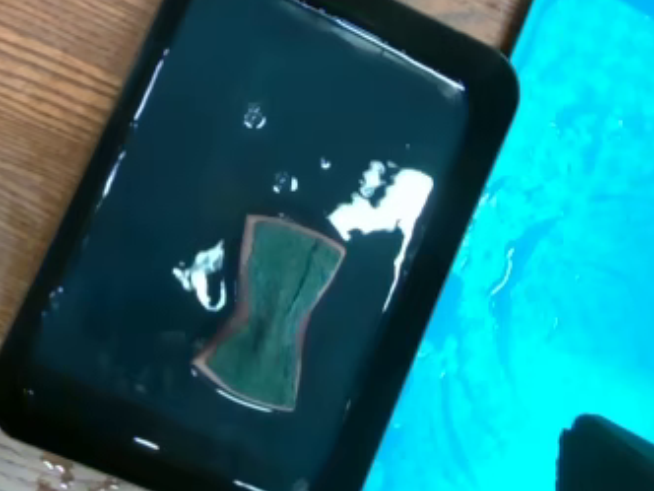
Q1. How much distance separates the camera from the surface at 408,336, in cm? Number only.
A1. 35.0

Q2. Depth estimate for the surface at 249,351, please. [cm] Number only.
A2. 32.5

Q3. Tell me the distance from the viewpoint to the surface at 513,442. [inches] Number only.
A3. 15.3

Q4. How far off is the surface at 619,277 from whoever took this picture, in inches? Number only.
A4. 15.9

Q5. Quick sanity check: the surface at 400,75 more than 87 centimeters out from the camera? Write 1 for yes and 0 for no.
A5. 0

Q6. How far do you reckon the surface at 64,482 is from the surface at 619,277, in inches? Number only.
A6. 13.2

